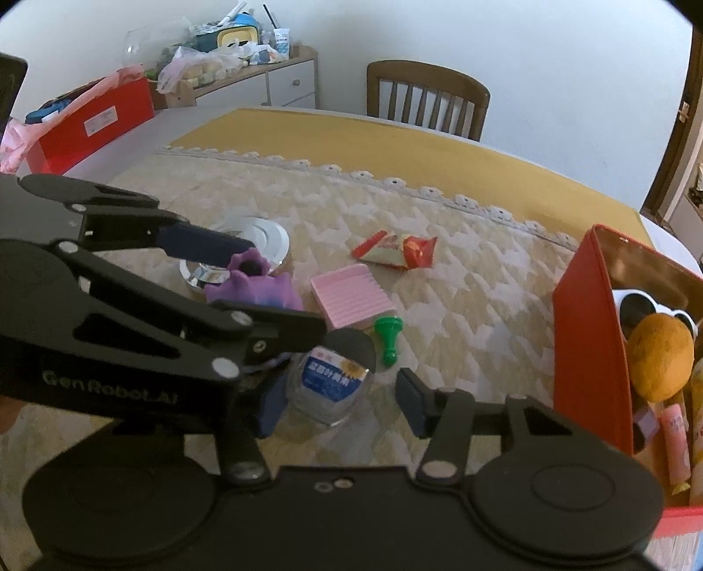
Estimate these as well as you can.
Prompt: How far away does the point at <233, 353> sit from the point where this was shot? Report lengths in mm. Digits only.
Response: 88

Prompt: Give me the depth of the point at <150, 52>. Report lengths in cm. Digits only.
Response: 59.8

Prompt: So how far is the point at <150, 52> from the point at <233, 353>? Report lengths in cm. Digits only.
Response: 102.5

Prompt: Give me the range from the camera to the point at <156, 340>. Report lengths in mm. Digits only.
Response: 66

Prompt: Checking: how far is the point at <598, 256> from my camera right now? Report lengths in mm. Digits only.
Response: 145

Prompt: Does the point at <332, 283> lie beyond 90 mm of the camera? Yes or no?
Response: yes

